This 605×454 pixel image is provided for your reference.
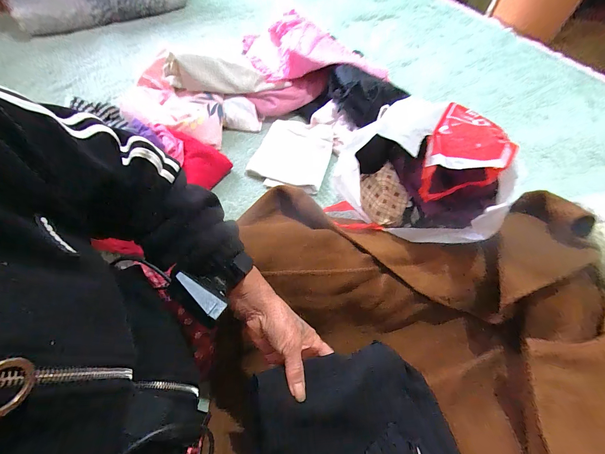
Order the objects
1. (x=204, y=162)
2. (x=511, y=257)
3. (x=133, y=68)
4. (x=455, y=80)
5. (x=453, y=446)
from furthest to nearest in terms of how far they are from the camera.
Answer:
(x=455, y=80)
(x=133, y=68)
(x=204, y=162)
(x=511, y=257)
(x=453, y=446)

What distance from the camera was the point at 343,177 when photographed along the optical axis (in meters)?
0.545

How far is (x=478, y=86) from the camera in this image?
87.1 centimetres

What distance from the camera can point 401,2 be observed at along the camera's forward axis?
117.4 centimetres

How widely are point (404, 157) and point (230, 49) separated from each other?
31.68 inches

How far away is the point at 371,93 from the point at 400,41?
0.518 meters

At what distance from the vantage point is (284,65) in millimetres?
729

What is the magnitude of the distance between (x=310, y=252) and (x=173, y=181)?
0.220 m

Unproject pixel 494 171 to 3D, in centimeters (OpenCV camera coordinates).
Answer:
(26.9, -7.7, 38.5)

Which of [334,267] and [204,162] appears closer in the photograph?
[334,267]

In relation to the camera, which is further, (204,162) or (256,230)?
(204,162)

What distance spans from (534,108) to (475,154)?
0.651 meters

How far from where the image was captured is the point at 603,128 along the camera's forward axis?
2.484 feet

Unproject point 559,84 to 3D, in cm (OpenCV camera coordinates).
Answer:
(82.2, -45.5, 87.9)

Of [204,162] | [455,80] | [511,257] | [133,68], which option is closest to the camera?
[511,257]

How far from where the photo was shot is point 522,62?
948mm

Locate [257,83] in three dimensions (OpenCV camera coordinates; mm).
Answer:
(-120, -383, 733)

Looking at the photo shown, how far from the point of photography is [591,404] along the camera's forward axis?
0.351 m

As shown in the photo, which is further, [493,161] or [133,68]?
[133,68]

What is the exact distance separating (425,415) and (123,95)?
0.951 m

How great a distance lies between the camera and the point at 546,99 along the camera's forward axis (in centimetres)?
83.2

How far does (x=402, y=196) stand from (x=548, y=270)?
24.6 centimetres

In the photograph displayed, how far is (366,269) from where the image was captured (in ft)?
1.487
